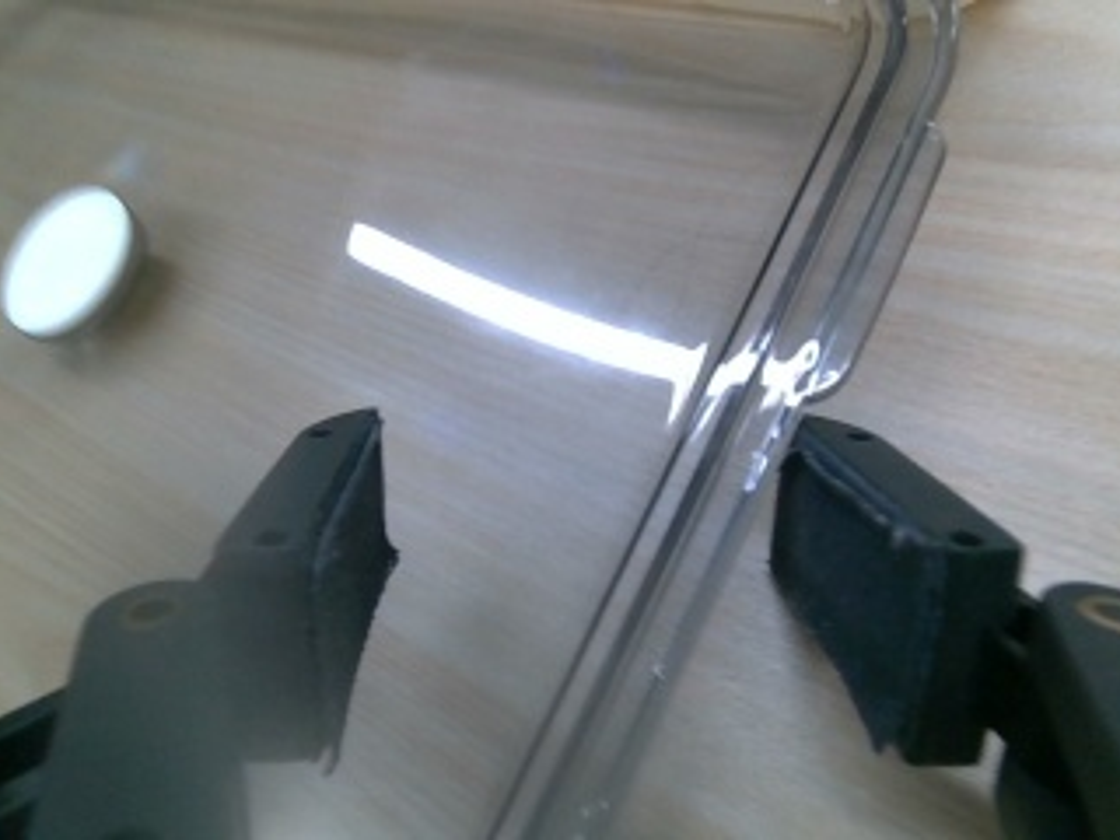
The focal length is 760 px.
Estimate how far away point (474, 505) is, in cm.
12.6
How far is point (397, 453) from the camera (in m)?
0.135
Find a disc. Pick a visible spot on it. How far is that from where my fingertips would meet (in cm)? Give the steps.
Where the fingertips would meet: pixel (573, 463), depth ≈ 11.2 cm
Disc: pixel (71, 264), depth ≈ 16.9 cm
Ahead = object depth − fingertip depth = 16.9 − 11.2 = 5.7 cm
Right of the fingertips ≈ -10.7 cm
Down from the fingertips ≈ -4.1 cm
Total distance = √(ahead² + right² + down²) = √(5.7² + (-10.7)² + (-4.1)²) = 12.8 cm
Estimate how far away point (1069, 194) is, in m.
0.117
